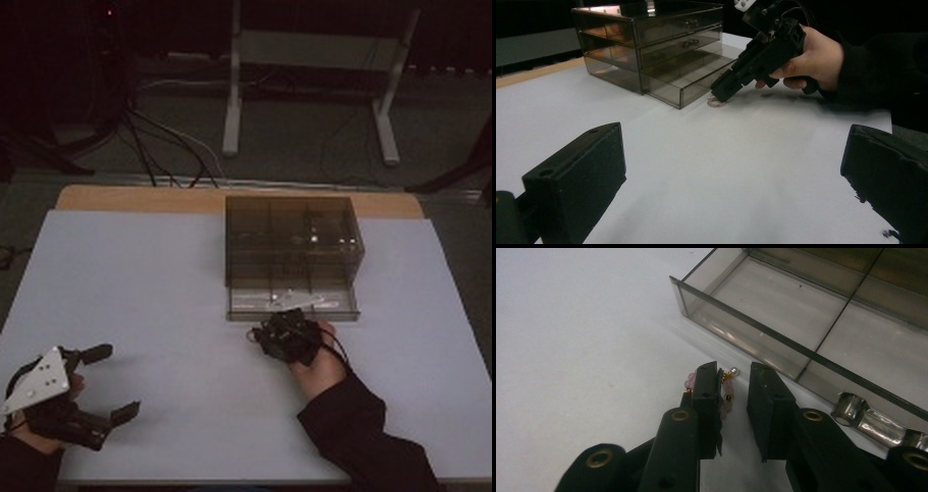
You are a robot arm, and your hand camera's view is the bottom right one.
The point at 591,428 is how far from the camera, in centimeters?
I'd say 11.1 centimeters.
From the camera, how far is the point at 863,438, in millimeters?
Maybe 101 millimeters.
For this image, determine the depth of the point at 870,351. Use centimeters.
Close to 11.8 centimeters.
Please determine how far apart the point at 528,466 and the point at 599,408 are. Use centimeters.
It comes to 4.0 centimeters.
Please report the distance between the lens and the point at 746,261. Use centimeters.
I'd estimate 15.3 centimeters.
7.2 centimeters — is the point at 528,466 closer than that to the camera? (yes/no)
No.
